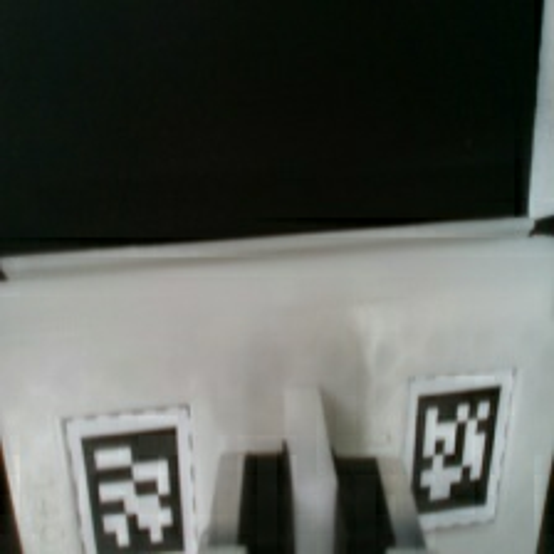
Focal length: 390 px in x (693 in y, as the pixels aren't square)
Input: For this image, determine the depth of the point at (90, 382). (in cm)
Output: 10.5 centimetres
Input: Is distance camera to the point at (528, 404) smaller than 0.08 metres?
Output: no
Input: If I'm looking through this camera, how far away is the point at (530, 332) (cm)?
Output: 11.2 centimetres
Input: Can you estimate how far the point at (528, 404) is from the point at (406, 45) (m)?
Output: 0.072 metres
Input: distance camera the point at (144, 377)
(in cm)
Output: 10.6 centimetres
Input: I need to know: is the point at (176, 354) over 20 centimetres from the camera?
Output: no
